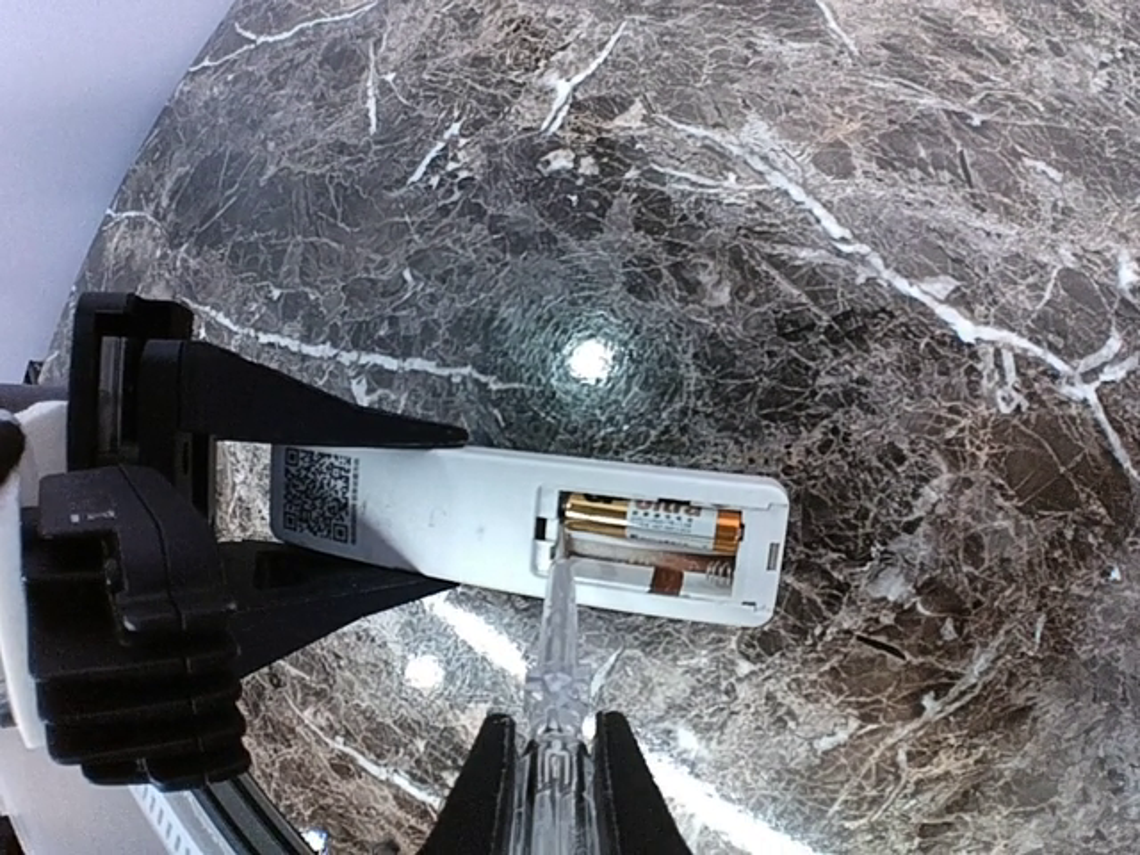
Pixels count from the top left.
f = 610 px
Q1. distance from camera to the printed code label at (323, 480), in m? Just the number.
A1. 0.167

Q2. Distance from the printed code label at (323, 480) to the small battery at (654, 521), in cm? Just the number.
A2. 9.4

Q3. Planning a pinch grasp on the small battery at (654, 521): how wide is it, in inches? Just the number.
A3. 0.4

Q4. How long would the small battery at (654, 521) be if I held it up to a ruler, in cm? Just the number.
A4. 4.4

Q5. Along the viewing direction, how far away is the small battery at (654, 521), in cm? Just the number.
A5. 14.4

